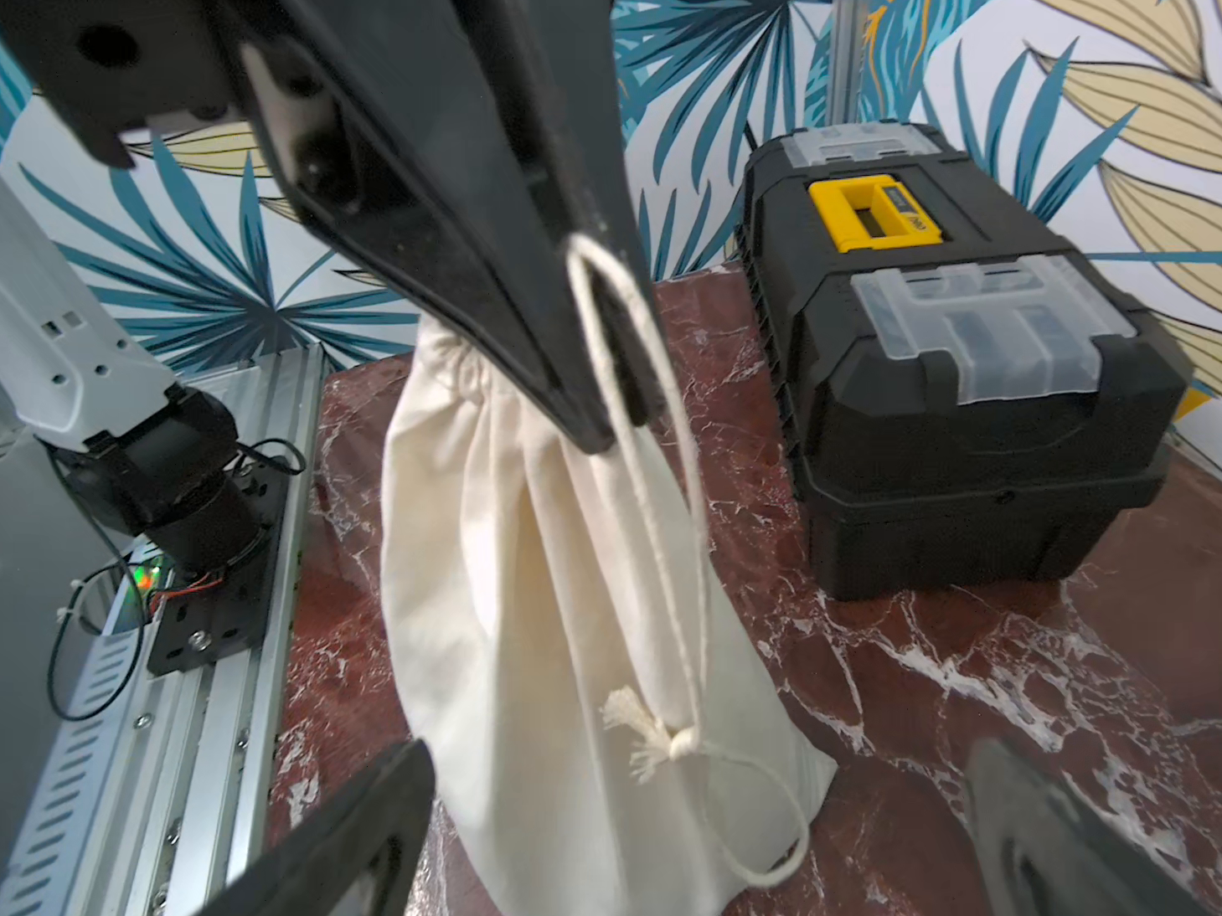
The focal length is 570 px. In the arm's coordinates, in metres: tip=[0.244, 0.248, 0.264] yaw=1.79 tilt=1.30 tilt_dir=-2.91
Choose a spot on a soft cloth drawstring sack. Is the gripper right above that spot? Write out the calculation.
Soft cloth drawstring sack: at (595, 829)
Spot straight below the gripper: below the picture
Offset right in the picture ≈ -0.035 m
Offset up in the picture ≈ 0.019 m
Picture right, in the arm's axes = (cos(yaw), sin(yaw)) = (cos(1.79), sin(1.79)) = (-0.217, 0.976)
Picture up, in the arm's axes = (-sin(yaw), cos(yaw)) = (-0.976, -0.217)
Move = offset right × picture right + offset up × picture up = -0.035 × (-0.217, 0.976) + 0.019 × (-0.976, -0.217) = (-0.011, -0.038) m
Goal = tip + move = (0.244, 0.248) + (-0.011, -0.038) = (0.233, 0.210) m
Distance to move = √((-0.011)² + (-0.038)²) = 0.040 m
Lined up (within 0.02 m)? 0.040 ≥ 0.02, so no
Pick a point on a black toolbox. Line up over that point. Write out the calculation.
Black toolbox: at (980, 383)
Spot straight below the gripper: below the picture
Offset right in the picture ≈ 0.139 m
Offset up in the picture ≈ 0.195 m
Picture right, in the arm's axes = (cos(yaw), sin(yaw)) = (cos(1.79), sin(1.79)) = (-0.217, 0.976)
Picture up, in the arm's axes = (-sin(yaw), cos(yaw)) = (-0.976, -0.217)
Move = offset right × picture right + offset up × picture up = 0.139 × (-0.217, 0.976) + 0.195 × (-0.976, -0.217) = (-0.220, 0.093) m
Goal = tip + move = (0.244, 0.248) + (-0.220, 0.093) = (0.024, 0.341) m
Distance to move = √((-0.220)² + 0.093²) = 0.239 m
Lined up before moving (within 0.02 m)? 0.239 ≥ 0.02, so no
